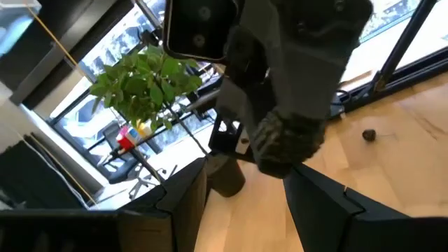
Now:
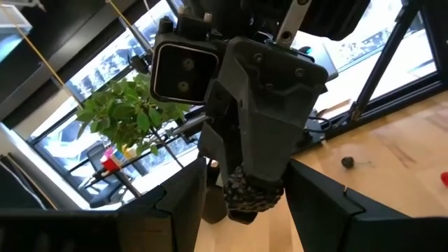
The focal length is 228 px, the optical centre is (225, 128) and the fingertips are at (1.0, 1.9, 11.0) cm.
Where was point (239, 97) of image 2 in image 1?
[267, 39]
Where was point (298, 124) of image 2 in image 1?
[340, 63]
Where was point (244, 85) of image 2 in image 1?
[274, 20]
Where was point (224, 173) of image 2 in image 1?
[250, 126]
